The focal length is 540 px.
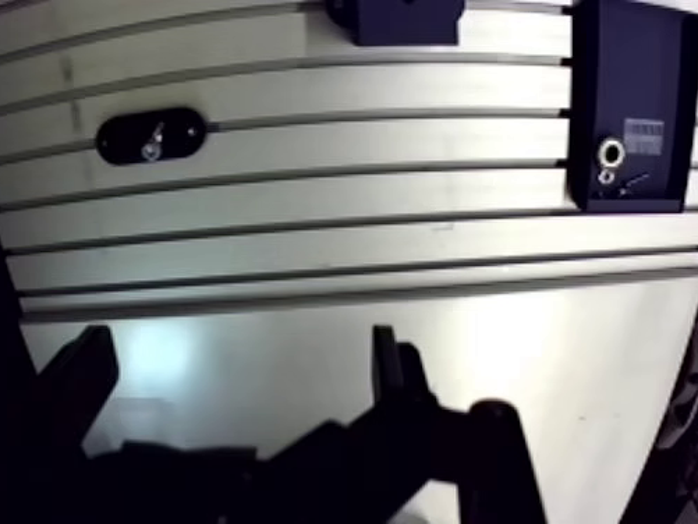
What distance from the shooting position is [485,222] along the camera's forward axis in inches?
20.03

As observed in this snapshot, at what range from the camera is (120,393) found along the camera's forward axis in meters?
0.555

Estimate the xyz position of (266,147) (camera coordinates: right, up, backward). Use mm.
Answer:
(-73, 103, -466)

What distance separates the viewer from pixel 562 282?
1.765ft

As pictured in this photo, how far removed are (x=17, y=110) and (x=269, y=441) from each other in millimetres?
456

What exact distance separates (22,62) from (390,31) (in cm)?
34.1

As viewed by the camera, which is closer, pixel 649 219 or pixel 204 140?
pixel 204 140

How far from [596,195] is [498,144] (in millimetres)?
117

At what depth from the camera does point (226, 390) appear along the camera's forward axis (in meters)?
0.560

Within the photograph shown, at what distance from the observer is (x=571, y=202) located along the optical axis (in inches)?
19.85

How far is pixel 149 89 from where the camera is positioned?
43.7 centimetres

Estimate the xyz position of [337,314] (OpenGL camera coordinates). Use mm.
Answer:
(-11, -52, -529)

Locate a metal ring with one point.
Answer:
(609, 151)

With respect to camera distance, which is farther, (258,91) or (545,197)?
(545,197)

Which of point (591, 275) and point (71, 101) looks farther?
point (591, 275)

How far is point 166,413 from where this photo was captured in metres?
0.569

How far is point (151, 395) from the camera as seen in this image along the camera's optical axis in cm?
55.6

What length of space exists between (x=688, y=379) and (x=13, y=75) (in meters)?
0.859
